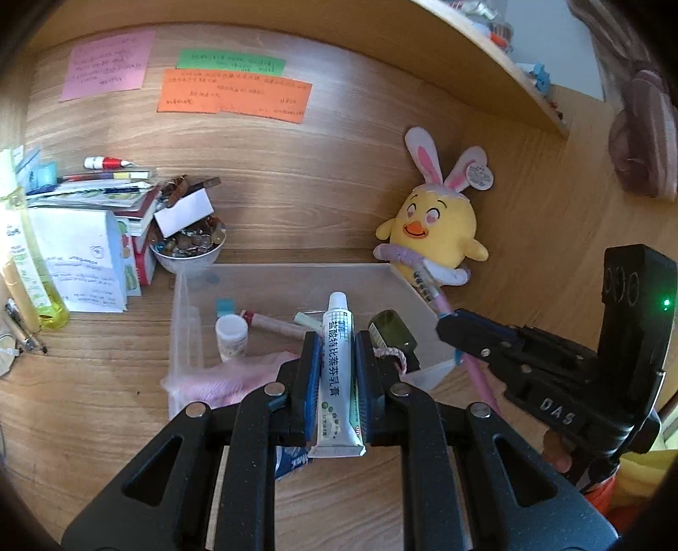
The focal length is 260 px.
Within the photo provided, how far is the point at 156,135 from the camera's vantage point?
24.6 cm

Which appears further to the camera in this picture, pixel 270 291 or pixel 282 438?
pixel 270 291

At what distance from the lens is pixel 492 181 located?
382 millimetres

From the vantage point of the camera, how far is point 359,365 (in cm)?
9.5

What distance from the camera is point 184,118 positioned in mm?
251

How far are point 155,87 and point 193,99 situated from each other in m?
0.06

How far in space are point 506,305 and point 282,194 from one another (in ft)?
1.35

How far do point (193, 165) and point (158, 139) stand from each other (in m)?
0.07

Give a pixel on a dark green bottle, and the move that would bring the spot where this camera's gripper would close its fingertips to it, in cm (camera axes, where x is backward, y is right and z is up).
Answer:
(389,332), offset (-15.2, 5.5, -2.8)

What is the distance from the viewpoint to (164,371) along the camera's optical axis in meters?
0.20

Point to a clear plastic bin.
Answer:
(186, 322)

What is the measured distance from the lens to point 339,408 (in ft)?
0.30

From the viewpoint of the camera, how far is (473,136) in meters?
0.41

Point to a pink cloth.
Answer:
(228, 382)

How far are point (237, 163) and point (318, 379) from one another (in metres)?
0.33

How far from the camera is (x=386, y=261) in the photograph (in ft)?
1.53

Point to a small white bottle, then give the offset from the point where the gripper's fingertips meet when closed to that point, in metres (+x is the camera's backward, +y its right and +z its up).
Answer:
(230, 336), offset (-0.072, -0.092, -0.016)

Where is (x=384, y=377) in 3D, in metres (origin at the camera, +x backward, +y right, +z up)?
(-0.088, 0.016, -0.036)

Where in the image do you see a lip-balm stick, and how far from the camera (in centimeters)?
(272, 324), 27.6 centimeters

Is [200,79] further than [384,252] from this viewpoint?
No

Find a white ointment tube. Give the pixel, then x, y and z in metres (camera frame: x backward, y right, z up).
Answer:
(337, 372), at (-0.104, -0.001, -0.040)

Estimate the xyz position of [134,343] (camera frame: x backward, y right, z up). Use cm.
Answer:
(-20.9, -21.8, -7.2)

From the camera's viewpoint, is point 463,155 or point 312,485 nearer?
point 312,485
